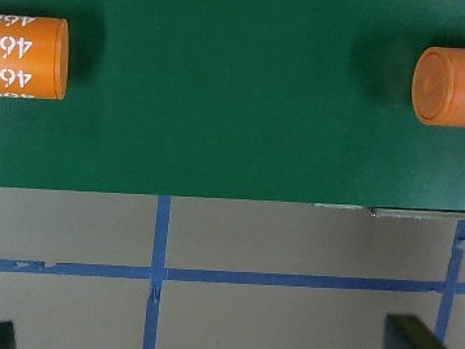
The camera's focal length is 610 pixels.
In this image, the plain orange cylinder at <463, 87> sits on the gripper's right.
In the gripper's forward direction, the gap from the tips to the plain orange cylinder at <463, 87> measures 18.4 centimeters.
